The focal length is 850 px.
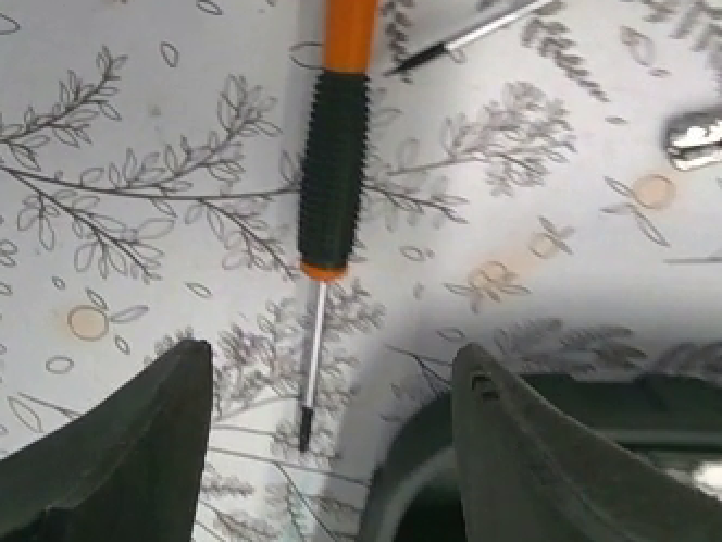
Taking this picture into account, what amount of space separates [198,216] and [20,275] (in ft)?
0.143

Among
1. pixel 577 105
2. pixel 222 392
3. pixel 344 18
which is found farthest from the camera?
pixel 222 392

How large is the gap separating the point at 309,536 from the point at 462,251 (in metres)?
0.090

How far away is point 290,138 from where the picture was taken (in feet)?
0.602

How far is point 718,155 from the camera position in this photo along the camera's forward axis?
19.0cm

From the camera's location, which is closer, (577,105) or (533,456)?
(533,456)

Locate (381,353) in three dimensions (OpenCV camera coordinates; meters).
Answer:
(0.005, 0.020, 0.206)

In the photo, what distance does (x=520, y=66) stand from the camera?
0.591 feet

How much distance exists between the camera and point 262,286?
0.646 feet

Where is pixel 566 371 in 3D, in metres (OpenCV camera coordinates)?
(0.051, 0.025, 0.211)

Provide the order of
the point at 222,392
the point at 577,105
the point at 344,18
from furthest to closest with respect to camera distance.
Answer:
the point at 222,392, the point at 577,105, the point at 344,18

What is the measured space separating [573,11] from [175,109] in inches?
3.40

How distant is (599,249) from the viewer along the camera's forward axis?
19.9 cm

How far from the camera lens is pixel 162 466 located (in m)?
0.109

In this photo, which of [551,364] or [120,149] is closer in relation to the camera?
[120,149]

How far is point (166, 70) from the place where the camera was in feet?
0.576

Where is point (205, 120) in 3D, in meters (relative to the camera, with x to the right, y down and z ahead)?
(-0.033, -0.032, 0.180)

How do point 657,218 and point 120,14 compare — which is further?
point 657,218

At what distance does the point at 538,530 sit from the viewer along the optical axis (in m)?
0.086

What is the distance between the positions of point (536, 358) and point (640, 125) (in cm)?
6.1

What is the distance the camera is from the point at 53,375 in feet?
0.665

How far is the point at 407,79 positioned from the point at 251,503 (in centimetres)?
11.6

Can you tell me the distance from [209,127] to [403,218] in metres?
0.048
